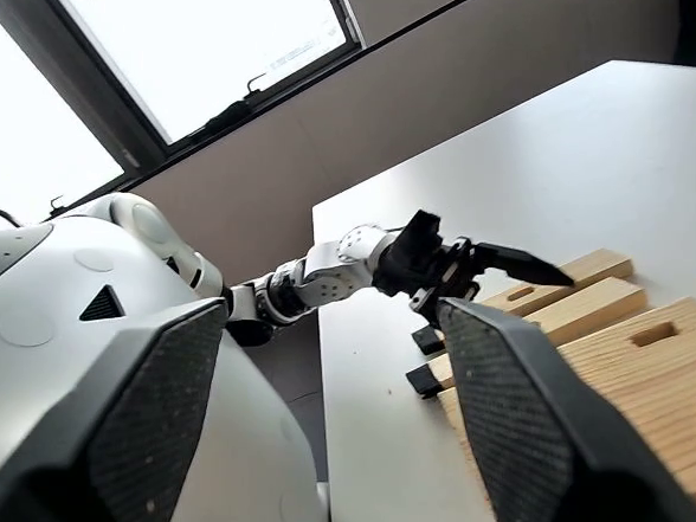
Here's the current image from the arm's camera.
> does the camera sit more than 200 mm from the surface at (674, 174)
Return a boolean.
True
> Out of the surface at (640, 179) and the surface at (598, 358), which is closer in?
The surface at (598, 358)
> So how far away from us is the surface at (519, 266) in this picture?
315 mm
